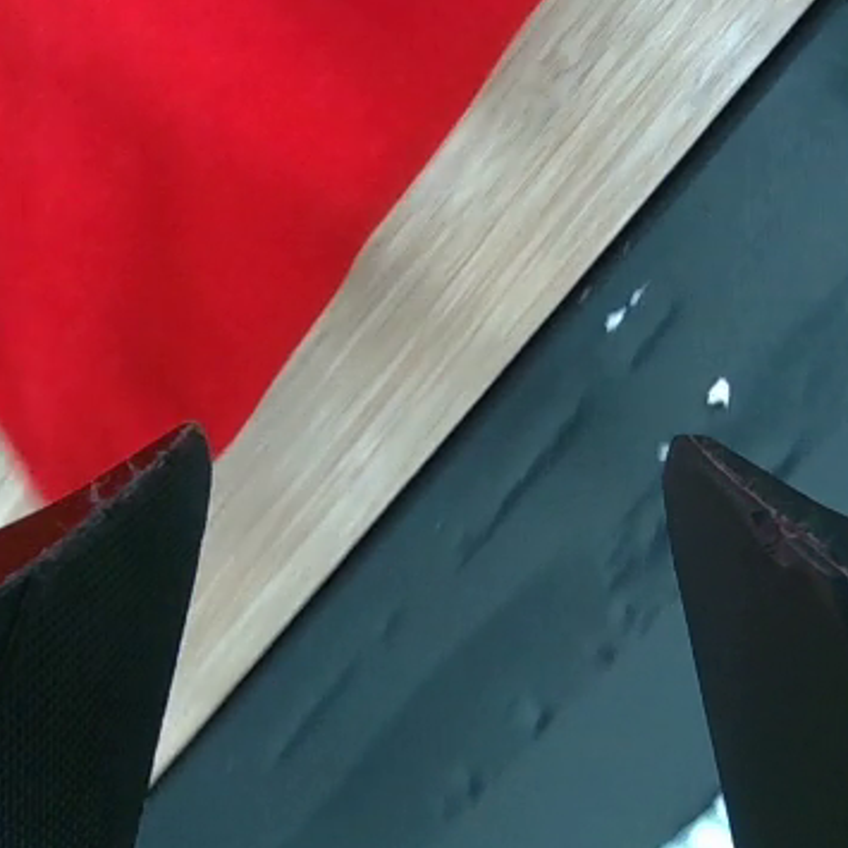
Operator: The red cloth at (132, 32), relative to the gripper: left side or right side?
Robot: left
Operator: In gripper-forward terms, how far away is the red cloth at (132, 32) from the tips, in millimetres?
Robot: 87 millimetres
